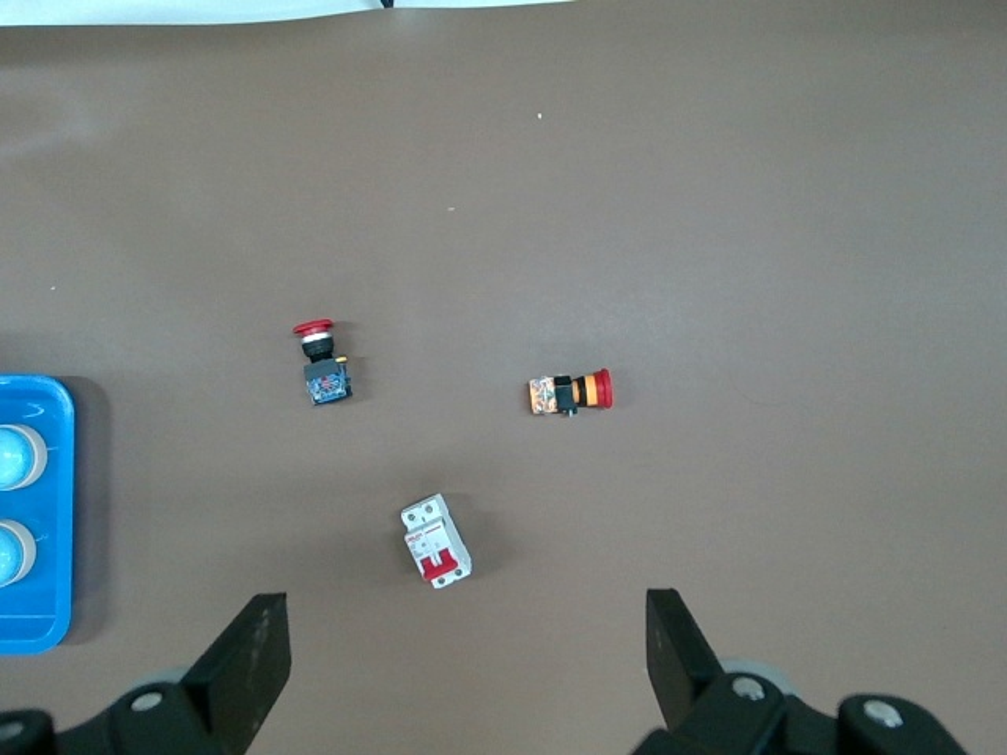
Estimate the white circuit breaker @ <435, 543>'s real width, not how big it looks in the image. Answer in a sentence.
The white circuit breaker @ <435, 543> has a width of 43 millimeters.
